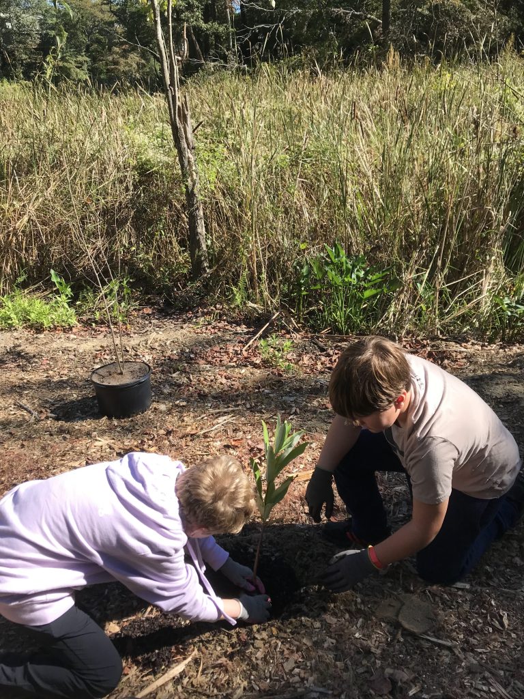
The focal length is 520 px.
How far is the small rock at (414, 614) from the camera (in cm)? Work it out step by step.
Endpoints: (416, 596), (416, 634)
Physical size ≈ 13.6 cm
Apparent size = 634 - 596 = 38 px
Depth = focal length · physical size / apparent size = 520 · 13.6 / 38 = 186.1 cm
